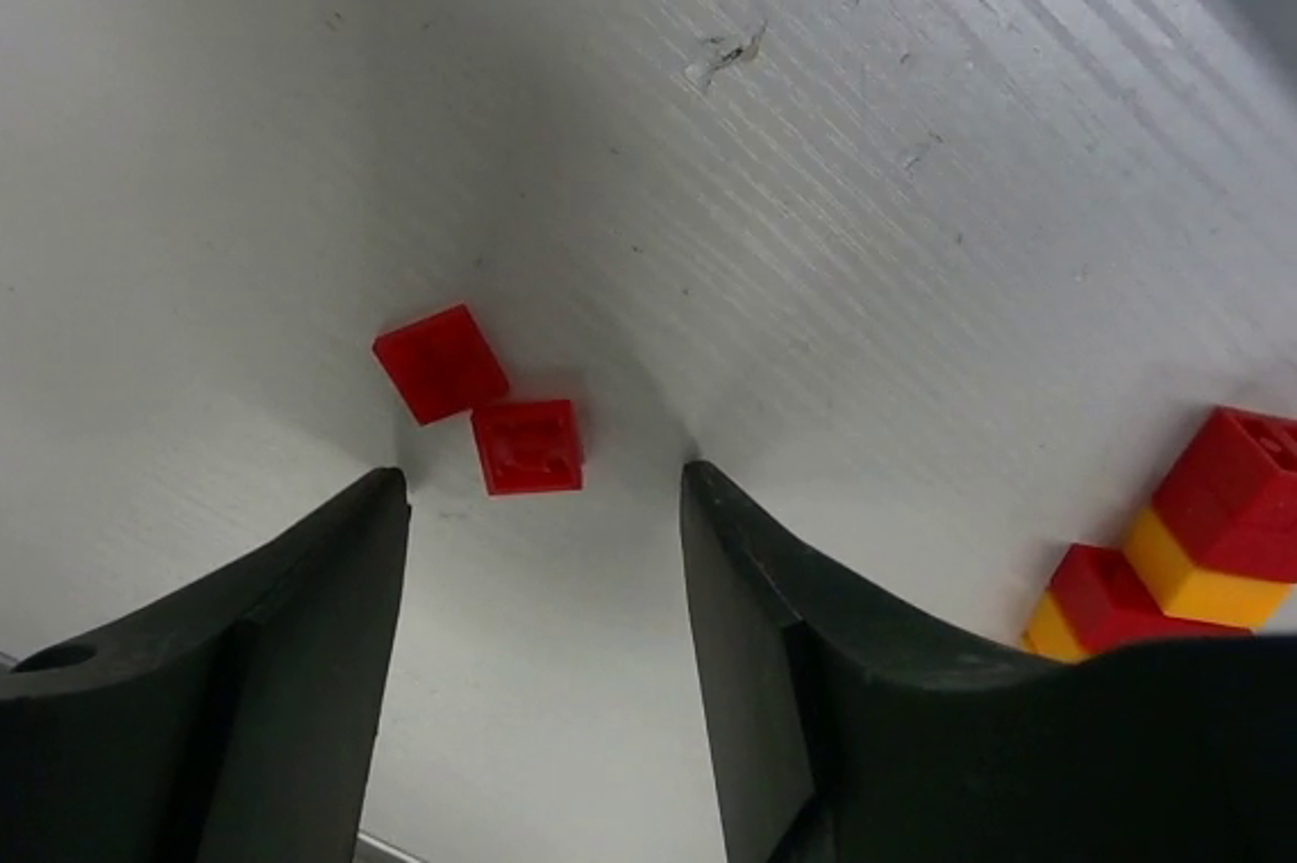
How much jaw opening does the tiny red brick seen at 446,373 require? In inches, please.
0.6 in

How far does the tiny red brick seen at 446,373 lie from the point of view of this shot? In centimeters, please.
14.0 cm

